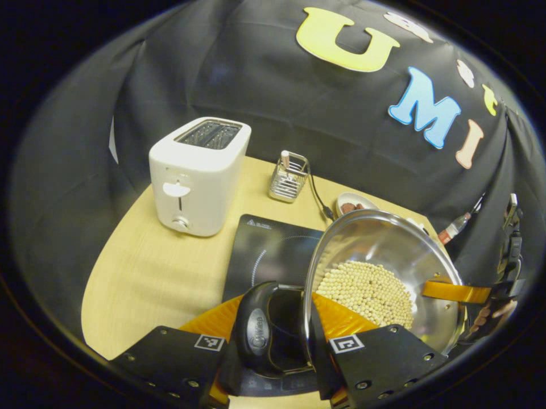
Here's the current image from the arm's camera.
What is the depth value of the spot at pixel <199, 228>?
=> approximately 28.6 centimeters
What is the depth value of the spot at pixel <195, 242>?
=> approximately 29.9 centimeters
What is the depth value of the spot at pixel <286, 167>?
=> approximately 41.1 centimeters
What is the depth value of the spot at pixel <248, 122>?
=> approximately 53.3 centimeters
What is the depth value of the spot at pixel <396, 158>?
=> approximately 59.3 centimeters
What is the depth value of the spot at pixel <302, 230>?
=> approximately 34.0 centimeters
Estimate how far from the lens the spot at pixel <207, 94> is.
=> approximately 45.1 centimeters
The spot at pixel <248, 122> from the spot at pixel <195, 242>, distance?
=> approximately 44.9 centimeters
